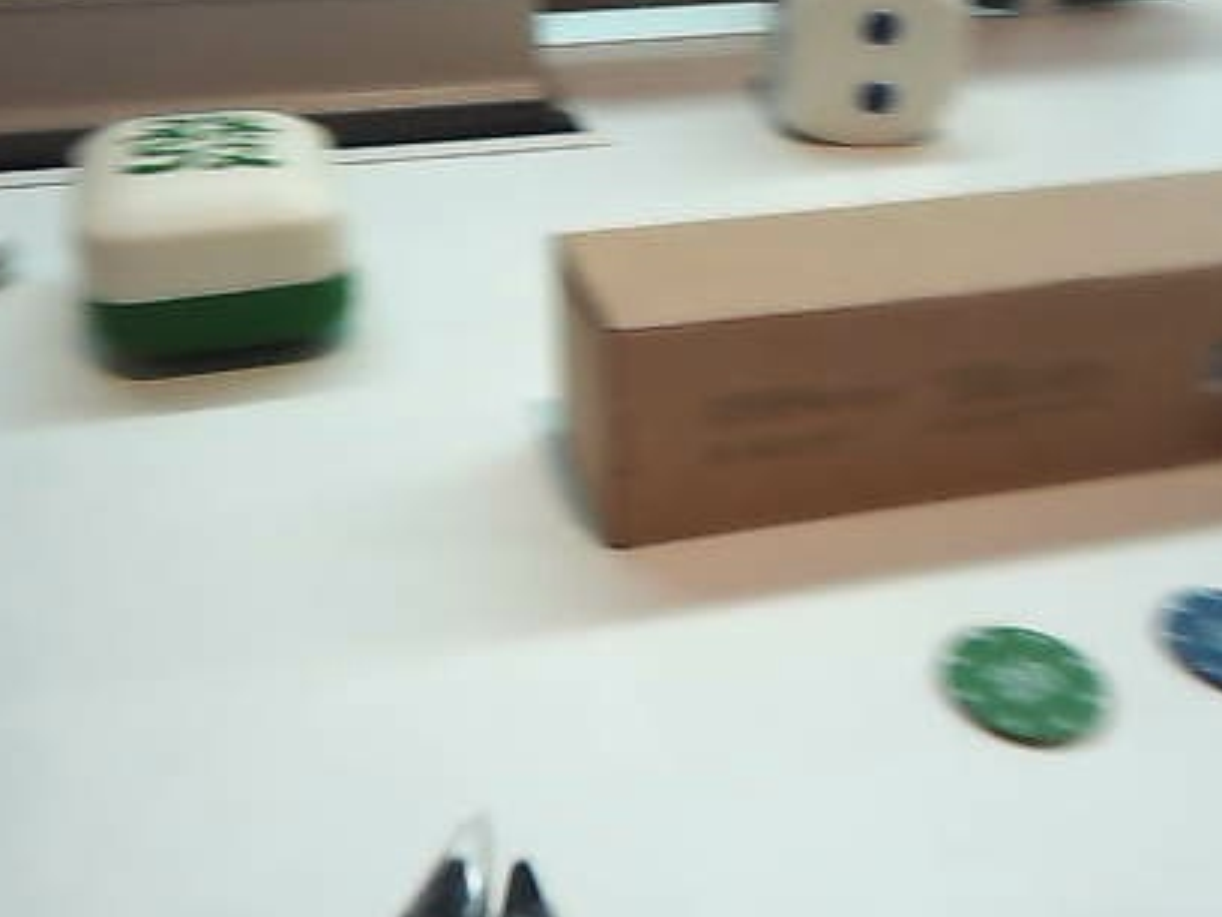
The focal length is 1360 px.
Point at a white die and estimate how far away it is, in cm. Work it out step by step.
Pixel: (876, 7)
Endpoints: (775, 34), (966, 40)
Size in the image = sqrt((966 - 775)^2 + (40 - 34)^2) = 191 px
Actual size ≈ 8.7 cm
Depth = focal length * actual size / size in the image = 1360 * 8.7 / 191 = 61.9 cm
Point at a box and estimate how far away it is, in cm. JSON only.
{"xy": [783, 367], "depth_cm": 35.7}
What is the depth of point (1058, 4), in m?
0.85
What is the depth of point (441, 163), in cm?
61.4
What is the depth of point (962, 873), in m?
0.28
